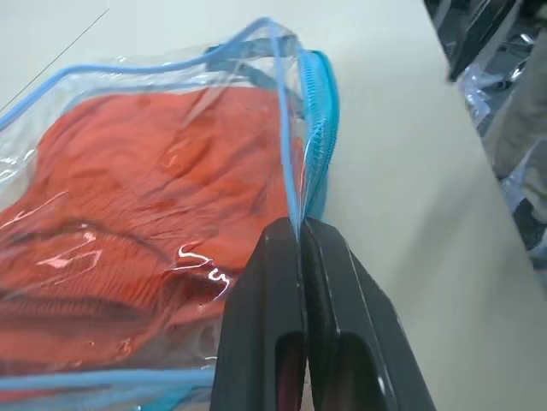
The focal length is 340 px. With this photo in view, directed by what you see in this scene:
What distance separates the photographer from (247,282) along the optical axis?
0.223ft

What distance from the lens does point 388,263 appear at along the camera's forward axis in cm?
19.1

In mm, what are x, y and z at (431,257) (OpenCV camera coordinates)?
(91, 29, 194)

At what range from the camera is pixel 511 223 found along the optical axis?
0.216 meters

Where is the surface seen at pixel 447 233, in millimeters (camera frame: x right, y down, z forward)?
(107, 16, 207)

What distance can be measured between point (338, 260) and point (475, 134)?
25.6cm

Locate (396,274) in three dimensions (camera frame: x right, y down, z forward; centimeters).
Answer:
(6.8, 3.8, 18.7)

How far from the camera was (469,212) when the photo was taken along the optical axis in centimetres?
21.9

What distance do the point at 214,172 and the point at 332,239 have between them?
0.101 metres

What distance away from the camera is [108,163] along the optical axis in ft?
0.584

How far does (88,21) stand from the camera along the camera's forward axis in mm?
404

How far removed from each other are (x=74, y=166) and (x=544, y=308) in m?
0.261

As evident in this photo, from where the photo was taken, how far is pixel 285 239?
0.256 ft

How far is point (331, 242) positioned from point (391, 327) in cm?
2.2

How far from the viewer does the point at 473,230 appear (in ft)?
0.686

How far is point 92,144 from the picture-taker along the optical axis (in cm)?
18.4

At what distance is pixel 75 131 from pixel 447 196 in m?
0.233
